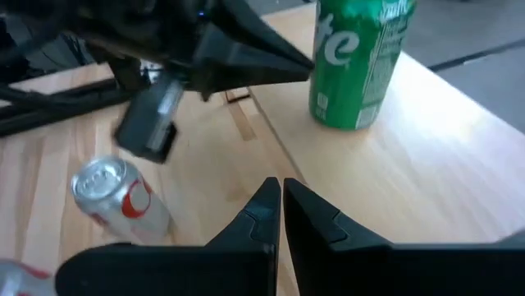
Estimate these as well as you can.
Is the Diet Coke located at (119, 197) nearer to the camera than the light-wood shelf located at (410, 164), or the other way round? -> light-wood shelf
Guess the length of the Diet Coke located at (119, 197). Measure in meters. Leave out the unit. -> 0.126
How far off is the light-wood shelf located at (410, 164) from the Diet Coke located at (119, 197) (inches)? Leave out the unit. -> 10.5
